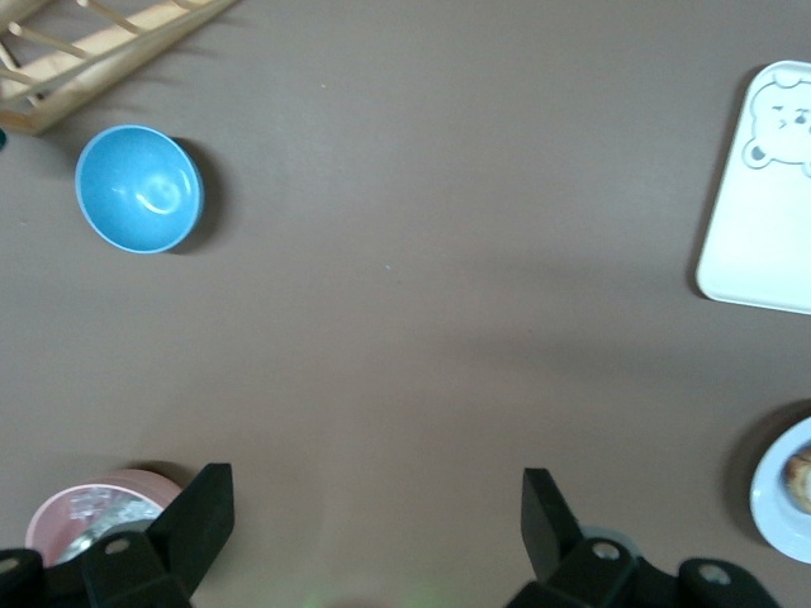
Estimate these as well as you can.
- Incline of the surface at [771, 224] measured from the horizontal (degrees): 1
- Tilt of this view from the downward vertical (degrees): 11
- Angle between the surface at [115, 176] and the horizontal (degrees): 41
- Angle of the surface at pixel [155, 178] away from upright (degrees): 80
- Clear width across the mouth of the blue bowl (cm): 12.3
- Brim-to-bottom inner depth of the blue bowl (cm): 3.8
